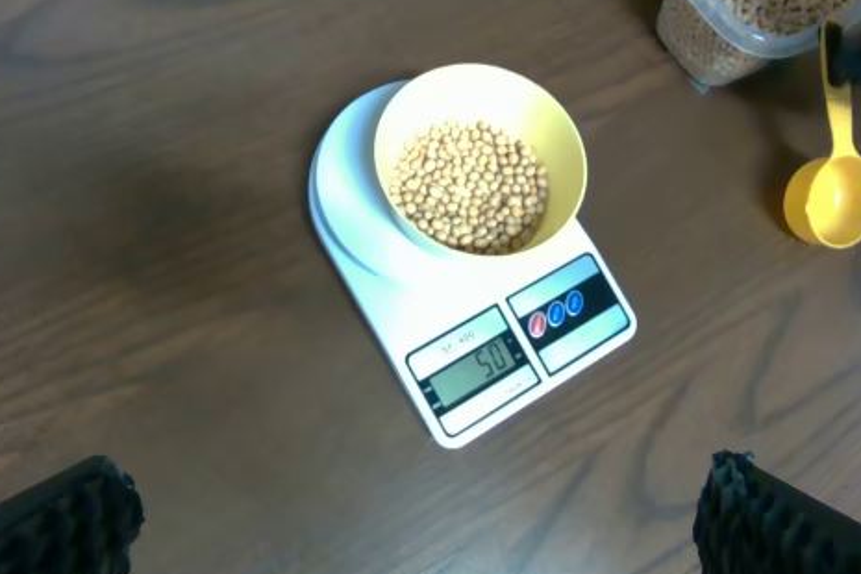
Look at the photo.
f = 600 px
Q: what's the forward distance to the pale yellow bowl @ [469, 91] from the fingertips along the gripper's pointing direction
A rough figure will do.
A: 0.30 metres
Q: Give the along-axis distance from the fingertip plane to the scale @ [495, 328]. A rough figure will do.
A: 0.25 metres
Q: How far is the display beyond where the jaws currently end, along the gripper axis? A rough figure will do.
A: 0.23 metres
Q: If the end effector should aim straight at the pale yellow bowl @ [469, 91], what in-plane move is needed? A rough figure will do.
A: 0.03 metres to the right / 0.02 metres up
Q: how far is the scale off the gripper centerline, left or right? A rough figure will do.
A: 0.04 metres to the right
